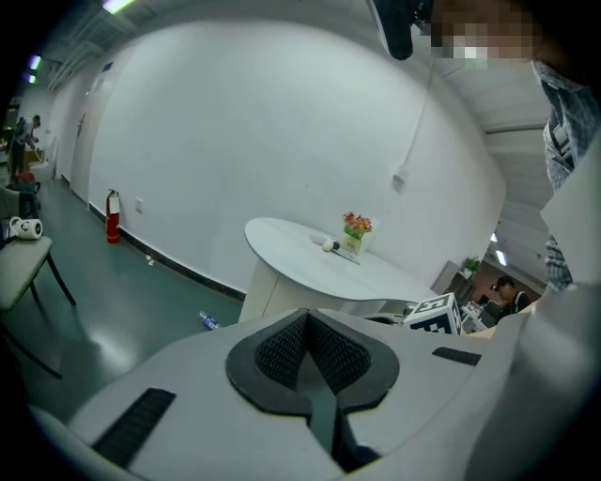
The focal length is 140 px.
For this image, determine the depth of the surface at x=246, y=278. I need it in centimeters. Depth: 94.9 cm.
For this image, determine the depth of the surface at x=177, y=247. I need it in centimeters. Depth: 86.6 cm.
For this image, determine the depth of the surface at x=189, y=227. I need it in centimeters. Depth: 82.6 cm.
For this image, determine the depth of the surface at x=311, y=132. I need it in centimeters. Depth: 69.2 cm.
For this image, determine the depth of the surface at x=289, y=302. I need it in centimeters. Depth: 39.1 cm.
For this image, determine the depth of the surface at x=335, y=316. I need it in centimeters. Depth: 9.7 cm.
